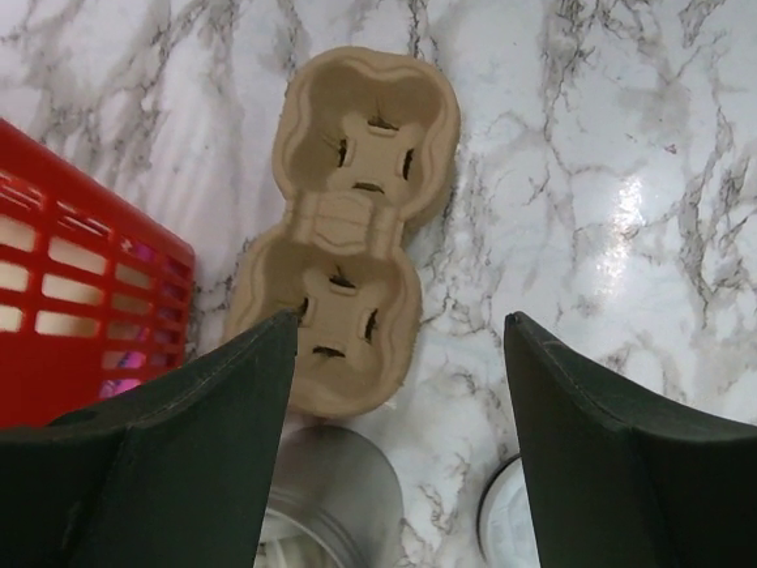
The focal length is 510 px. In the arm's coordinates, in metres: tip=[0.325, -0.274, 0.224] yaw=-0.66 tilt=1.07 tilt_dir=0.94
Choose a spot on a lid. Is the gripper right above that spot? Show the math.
Lid: pixel (505, 525)
Where the gripper would land: (429, 346)
Gap right in the image: about 0.047 m
Gap up in the image: about -0.109 m
Image right, in the arm's axes = (cos(yaw), sin(yaw)) = (cos(-0.66), sin(-0.66)) = (0.790, -0.613)
Image up, in the arm's axes = (-sin(yaw), cos(yaw)) = (0.613, 0.790)
Move = gap right * image right + gap up * image up = 0.047 * (0.790, -0.613) + (-0.109) * (0.613, 0.790) = (-0.030, -0.115) m
Goal = tip + move = (0.325, -0.274) + (-0.030, -0.115) = (0.295, -0.389) m
Length of the move = sqrt((-0.030)^2 + (-0.115)^2) = 0.119 m
Lined up (within 0.02 m)? 0.119 >= 0.02, so no
